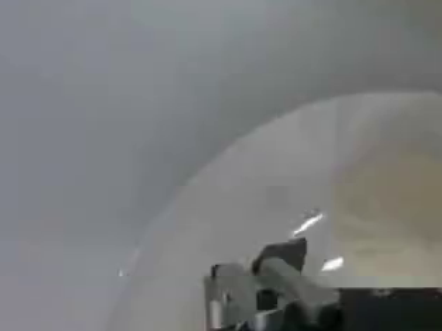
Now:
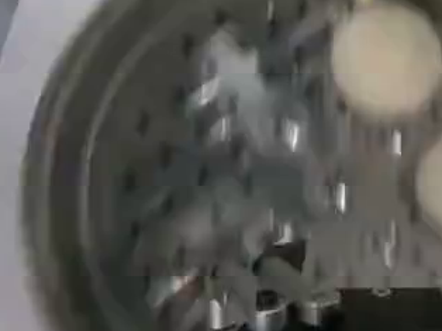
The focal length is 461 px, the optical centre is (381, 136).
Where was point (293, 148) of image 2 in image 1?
out of view
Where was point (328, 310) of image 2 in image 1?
on the gripper
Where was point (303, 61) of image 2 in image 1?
out of view
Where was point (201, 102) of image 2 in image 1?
out of view
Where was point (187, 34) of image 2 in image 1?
out of view
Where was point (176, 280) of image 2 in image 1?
out of view
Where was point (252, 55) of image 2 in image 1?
out of view
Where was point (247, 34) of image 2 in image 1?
out of view
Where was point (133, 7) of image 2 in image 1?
out of view
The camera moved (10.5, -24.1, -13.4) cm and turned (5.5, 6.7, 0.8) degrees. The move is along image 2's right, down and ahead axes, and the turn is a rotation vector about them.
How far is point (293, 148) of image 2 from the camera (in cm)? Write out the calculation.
In image 1: out of view, so can't triangulate
Depth by eye ≈ 29.7 cm
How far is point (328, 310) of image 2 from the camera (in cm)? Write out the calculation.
In image 1: it moves with the camera, so can't triangulate
Depth by eye ≈ 12.5 cm
